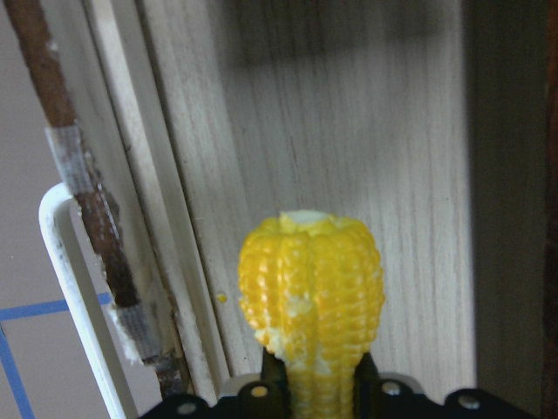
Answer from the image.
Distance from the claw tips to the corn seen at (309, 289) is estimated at 1.9 in.
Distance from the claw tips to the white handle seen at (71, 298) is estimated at 4.2 in.
